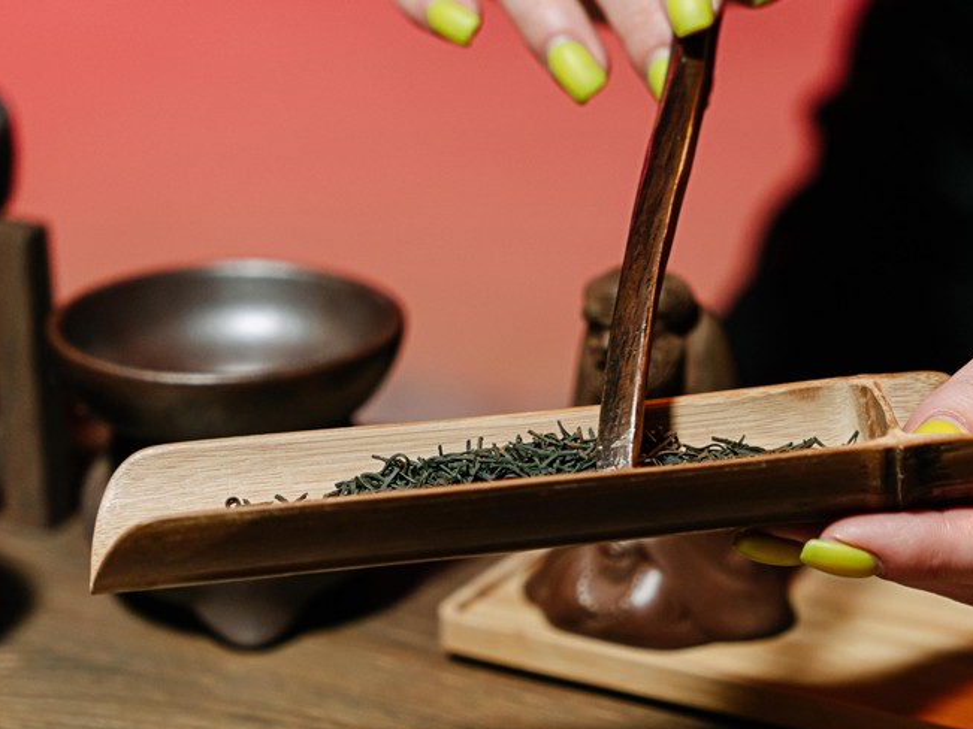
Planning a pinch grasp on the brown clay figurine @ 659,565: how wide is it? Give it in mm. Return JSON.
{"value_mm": 55}
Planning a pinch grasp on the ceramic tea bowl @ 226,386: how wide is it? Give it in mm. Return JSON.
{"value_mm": 92}
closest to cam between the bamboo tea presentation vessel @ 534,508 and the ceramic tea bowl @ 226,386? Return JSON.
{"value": "bamboo tea presentation vessel"}
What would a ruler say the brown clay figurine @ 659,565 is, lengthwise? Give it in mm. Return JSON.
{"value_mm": 83}
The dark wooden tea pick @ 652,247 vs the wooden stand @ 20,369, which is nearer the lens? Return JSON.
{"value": "dark wooden tea pick"}
